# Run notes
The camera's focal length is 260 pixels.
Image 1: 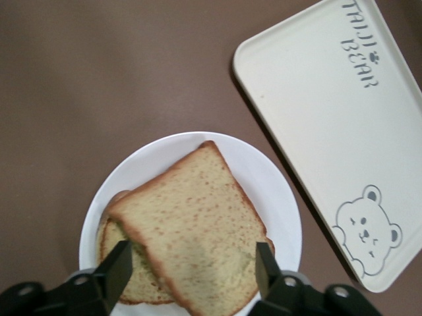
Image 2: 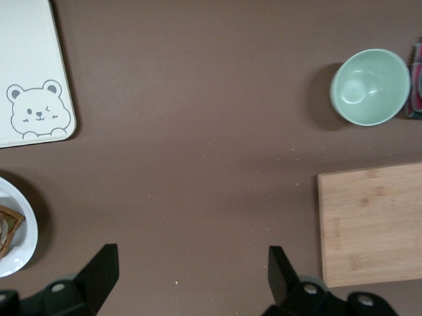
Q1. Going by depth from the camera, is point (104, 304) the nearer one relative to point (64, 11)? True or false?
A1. False.

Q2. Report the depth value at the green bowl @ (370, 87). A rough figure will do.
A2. 442 mm.

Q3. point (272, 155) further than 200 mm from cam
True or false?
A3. True.

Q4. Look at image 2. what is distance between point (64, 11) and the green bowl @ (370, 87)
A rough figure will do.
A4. 557 mm.

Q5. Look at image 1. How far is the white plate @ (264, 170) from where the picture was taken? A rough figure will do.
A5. 285 mm.

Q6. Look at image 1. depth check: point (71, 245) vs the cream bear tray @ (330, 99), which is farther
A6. The cream bear tray @ (330, 99).

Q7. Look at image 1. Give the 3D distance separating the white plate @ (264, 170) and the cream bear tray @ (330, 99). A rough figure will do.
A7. 162 mm.

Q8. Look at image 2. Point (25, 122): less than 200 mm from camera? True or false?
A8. False.

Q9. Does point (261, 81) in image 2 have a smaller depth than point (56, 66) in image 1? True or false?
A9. False.

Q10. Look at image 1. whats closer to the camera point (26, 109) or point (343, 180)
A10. Point (26, 109).

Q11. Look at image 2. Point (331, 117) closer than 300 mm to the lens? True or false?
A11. False.

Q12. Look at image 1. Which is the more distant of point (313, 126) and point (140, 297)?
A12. Point (313, 126).

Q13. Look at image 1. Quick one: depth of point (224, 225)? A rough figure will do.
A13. 236 mm.

